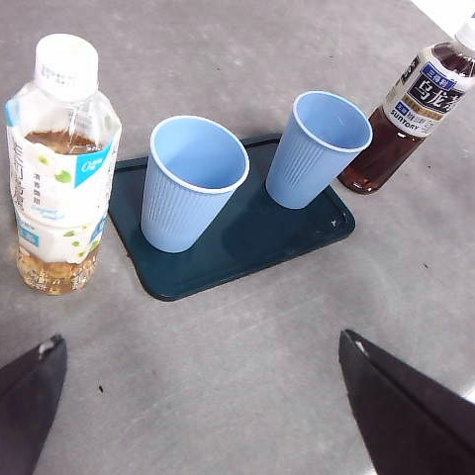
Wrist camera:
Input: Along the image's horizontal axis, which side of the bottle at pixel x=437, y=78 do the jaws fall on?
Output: Left.
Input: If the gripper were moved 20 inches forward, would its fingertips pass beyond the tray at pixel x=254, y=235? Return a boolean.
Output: True
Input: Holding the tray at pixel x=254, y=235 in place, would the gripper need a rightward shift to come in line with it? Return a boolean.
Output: True
